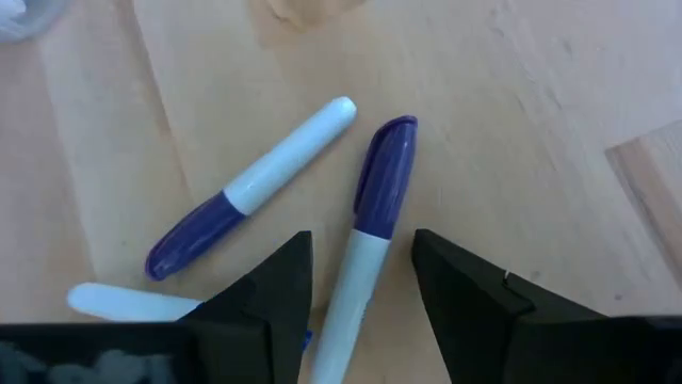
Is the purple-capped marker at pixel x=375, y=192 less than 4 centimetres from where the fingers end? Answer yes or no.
yes

